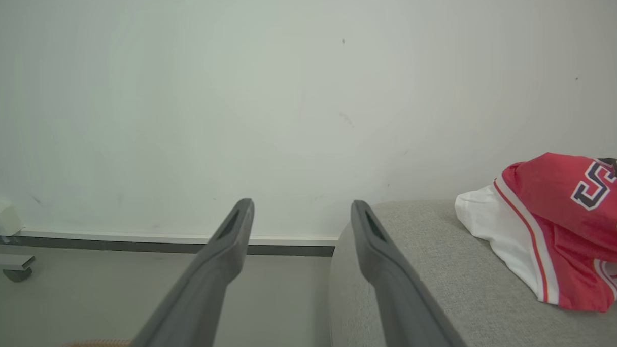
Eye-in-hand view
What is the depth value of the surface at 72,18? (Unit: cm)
50.7

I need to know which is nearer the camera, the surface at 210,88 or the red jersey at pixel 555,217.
red jersey at pixel 555,217

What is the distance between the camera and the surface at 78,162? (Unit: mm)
636

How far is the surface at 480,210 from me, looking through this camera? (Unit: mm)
303

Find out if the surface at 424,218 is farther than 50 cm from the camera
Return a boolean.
False

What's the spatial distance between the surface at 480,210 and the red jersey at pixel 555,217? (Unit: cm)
8.2

